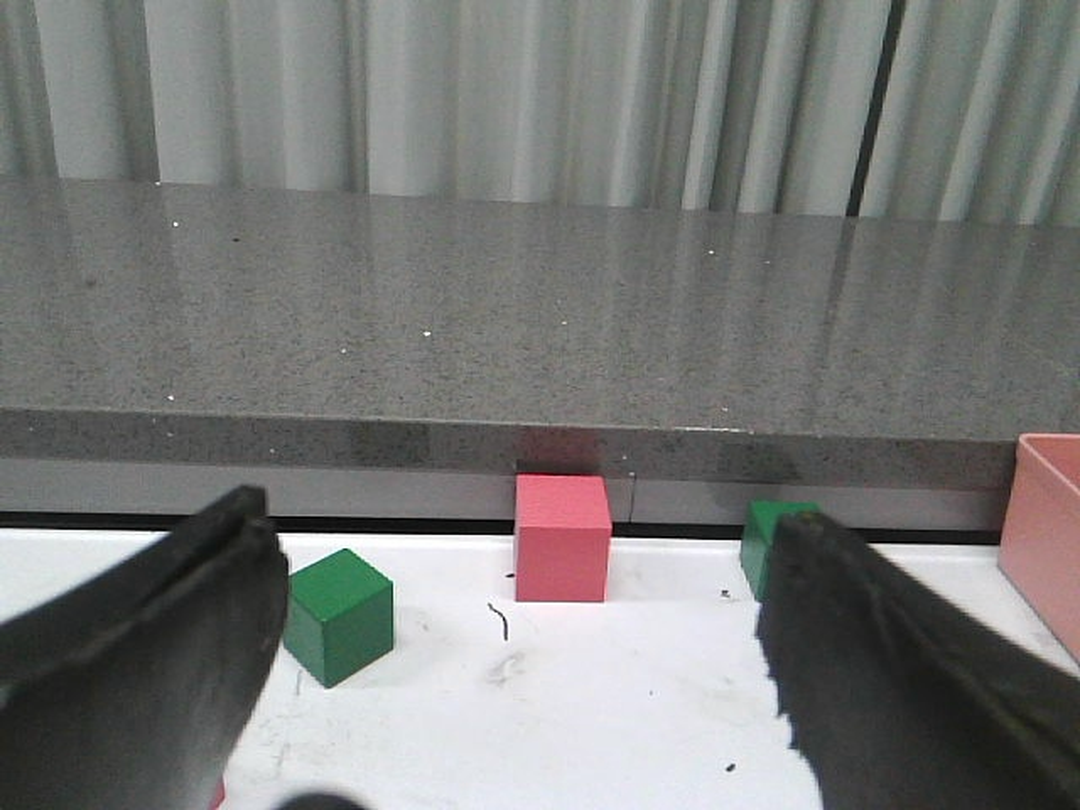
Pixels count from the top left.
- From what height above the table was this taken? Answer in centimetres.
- 37.2 cm
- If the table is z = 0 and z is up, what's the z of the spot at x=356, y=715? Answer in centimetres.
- 0.0 cm
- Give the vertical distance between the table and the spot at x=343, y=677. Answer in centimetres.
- 0.0 cm
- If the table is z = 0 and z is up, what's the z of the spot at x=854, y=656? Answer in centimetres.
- 30.8 cm
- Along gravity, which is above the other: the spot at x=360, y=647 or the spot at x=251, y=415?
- the spot at x=251, y=415
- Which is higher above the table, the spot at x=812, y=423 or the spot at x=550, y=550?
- the spot at x=812, y=423
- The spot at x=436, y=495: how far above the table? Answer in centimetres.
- 2.9 cm
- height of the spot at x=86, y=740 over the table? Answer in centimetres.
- 31.2 cm
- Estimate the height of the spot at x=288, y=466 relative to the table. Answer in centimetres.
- 5.2 cm
